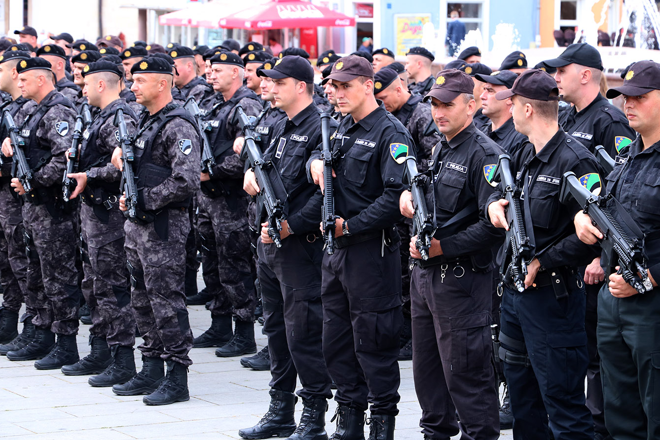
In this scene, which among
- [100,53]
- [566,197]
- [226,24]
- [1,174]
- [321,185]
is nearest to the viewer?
[566,197]

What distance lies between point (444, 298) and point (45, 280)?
6496 millimetres

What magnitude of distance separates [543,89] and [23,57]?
8.00 metres

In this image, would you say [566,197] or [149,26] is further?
[149,26]

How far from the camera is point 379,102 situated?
15496mm

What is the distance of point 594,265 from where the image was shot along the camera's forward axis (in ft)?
36.1

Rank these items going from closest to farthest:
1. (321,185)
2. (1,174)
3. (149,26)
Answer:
(321,185) < (1,174) < (149,26)

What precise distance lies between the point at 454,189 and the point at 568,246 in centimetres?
99

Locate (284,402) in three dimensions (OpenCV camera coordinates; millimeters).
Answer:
(-298, 1204, 13012)

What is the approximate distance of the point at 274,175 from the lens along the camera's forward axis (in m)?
12.8

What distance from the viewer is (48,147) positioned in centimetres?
1685

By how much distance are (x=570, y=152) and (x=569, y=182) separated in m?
0.66

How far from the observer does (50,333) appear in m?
17.3

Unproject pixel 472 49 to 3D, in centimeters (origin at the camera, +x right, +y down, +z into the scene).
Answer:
(168, -201, 2321)

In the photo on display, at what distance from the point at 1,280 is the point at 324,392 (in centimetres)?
640

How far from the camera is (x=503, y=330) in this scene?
35.8ft

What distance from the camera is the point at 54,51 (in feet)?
72.8

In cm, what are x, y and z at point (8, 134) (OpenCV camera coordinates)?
(-285, -75, 1745)

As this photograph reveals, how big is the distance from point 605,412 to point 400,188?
2.24 metres

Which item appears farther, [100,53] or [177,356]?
[100,53]

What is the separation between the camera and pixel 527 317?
10.4 metres

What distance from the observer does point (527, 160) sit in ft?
35.6

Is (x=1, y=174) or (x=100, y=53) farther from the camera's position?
(x=100, y=53)
